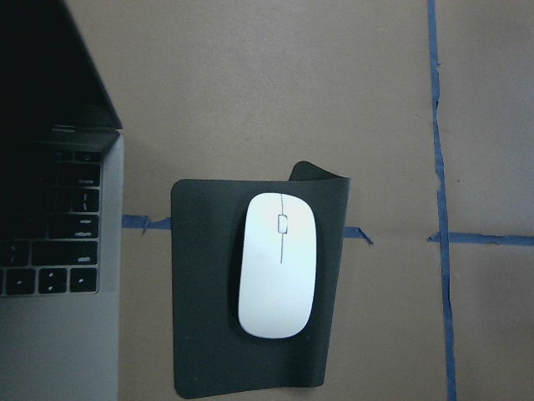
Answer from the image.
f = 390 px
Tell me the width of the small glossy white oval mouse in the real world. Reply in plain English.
The estimated width of the small glossy white oval mouse is 5.7cm.
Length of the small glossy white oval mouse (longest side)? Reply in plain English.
Taking its longest dimension, the small glossy white oval mouse measures about 11.0cm.
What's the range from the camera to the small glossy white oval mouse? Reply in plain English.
From the viewpoint of this photo, the small glossy white oval mouse is 28.9cm away.
